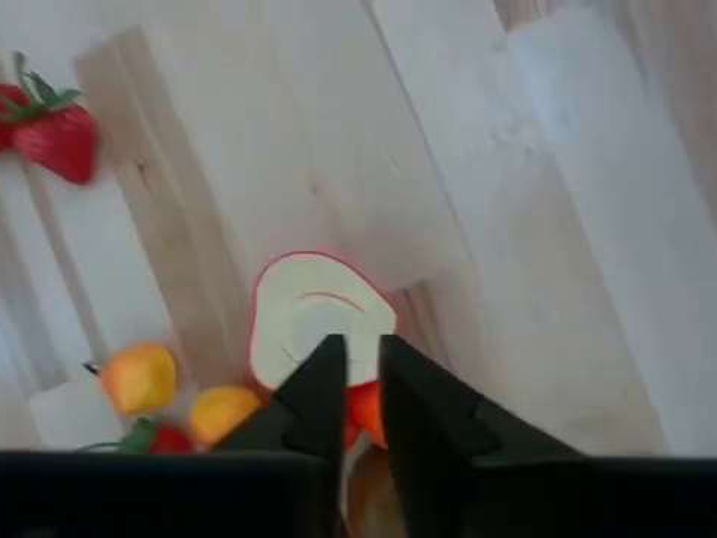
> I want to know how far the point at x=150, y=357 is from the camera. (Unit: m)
0.200 metres
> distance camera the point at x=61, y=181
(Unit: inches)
8.6 inches
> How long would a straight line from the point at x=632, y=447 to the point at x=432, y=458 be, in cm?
17.2 centimetres
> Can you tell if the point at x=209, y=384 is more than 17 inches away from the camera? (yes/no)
no
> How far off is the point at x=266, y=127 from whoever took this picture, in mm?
209 millimetres
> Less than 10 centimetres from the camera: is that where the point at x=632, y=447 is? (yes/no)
no
